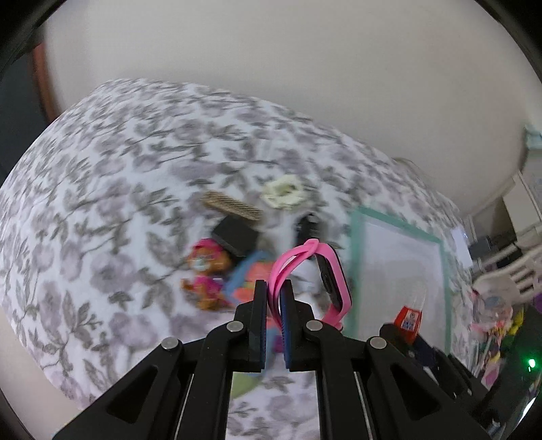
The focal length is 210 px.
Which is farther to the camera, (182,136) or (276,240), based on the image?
(182,136)

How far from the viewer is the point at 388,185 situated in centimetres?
39.4

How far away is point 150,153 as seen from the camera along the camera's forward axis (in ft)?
0.983

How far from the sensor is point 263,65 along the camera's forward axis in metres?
0.388

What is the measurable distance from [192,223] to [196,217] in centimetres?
1.0

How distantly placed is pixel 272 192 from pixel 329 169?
0.154 m

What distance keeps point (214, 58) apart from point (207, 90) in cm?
10.2

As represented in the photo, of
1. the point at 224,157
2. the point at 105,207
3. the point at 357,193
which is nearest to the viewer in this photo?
the point at 105,207

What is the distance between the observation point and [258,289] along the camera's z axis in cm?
10.9

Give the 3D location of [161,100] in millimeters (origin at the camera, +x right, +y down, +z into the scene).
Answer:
(-262, -320, 378)

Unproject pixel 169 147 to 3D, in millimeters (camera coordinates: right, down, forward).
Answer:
(-177, -151, 314)

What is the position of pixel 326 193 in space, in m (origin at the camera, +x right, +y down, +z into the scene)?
(0.095, -0.065, 0.337)

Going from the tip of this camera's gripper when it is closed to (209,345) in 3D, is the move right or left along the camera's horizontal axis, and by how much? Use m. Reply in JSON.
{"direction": "left", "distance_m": 0.022}

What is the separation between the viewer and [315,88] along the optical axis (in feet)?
1.332

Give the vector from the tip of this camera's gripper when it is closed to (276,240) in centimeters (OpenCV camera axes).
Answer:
(0.9, -2.4, 14.8)

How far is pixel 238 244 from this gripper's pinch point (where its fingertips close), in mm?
110

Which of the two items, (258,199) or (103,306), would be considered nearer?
(103,306)

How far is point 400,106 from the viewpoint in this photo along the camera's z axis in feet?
1.180

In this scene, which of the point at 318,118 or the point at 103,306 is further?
the point at 318,118

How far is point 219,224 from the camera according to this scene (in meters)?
0.243

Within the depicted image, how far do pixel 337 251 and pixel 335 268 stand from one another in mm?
186

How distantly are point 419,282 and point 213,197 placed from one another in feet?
1.225

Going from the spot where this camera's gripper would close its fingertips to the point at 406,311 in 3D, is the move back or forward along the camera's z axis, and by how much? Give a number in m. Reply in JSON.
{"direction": "forward", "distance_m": 0.022}

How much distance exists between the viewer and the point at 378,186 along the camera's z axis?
0.383 metres

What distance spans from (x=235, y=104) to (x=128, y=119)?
0.253m

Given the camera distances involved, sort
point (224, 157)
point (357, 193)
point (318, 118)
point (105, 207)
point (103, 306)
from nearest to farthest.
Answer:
point (103, 306) → point (105, 207) → point (224, 157) → point (357, 193) → point (318, 118)

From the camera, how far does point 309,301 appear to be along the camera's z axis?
248 mm
